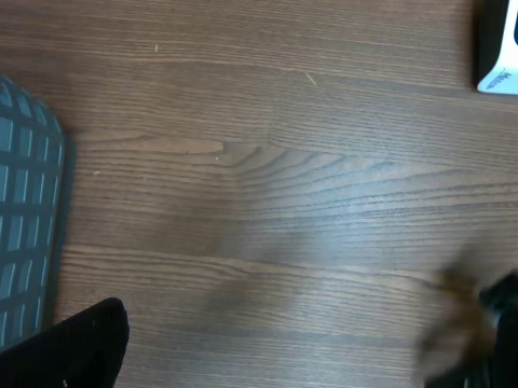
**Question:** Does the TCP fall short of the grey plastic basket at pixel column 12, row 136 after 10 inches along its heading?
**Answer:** no

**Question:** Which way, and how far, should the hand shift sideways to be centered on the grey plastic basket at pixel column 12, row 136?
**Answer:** Around 22.7 centimetres to the left.

